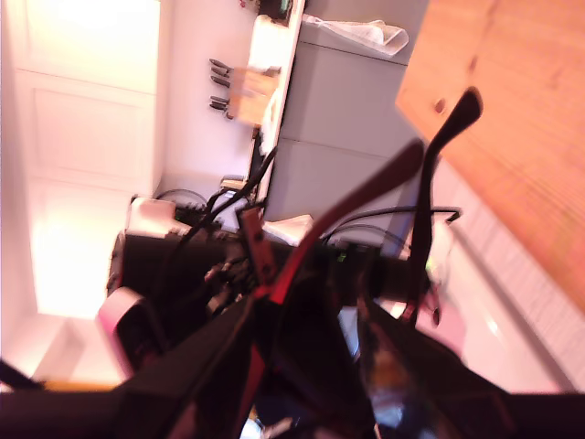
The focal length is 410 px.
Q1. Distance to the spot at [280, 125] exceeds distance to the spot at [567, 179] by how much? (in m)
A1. about 1.80 metres

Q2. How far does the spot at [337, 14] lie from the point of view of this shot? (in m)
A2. about 1.93 metres

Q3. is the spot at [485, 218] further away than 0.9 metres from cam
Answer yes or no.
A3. no

